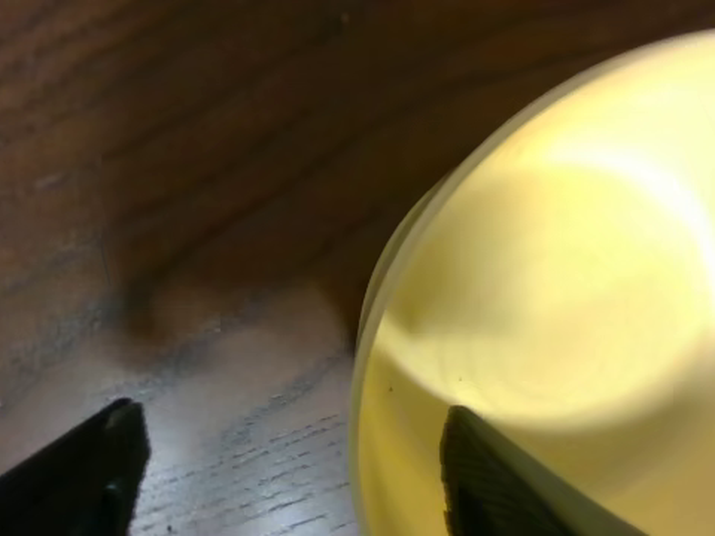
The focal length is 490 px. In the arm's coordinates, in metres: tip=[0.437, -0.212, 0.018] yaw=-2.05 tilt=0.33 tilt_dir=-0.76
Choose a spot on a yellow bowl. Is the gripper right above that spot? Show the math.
Yellow bowl: pixel (565, 311)
Spot straight below the gripper: (276, 391)
Offset right in the picture ≈ 0.070 m
Offset up in the picture ≈ 0.022 m
Picture right, in the arm's axes = (cos(yaw), sin(yaw)) = (cos(-2.05), sin(-2.05)) = (-0.461, -0.887)
Picture up, in the arm's axes = (-sin(yaw), cos(yaw)) = (0.887, -0.461)
Move = offset right × picture right + offset up × picture up = 0.070 × (-0.461, -0.887) + 0.022 × (0.887, -0.461) = (-0.013, -0.072) m
New position = tip + move = (0.437, -0.212) + (-0.013, -0.072) = (0.424, -0.284) m
Length of the move = √((-0.013)² + (-0.072)²) = 0.073 m
Lined up (within 0.02 m)? 0.073 ≥ 0.02, so no
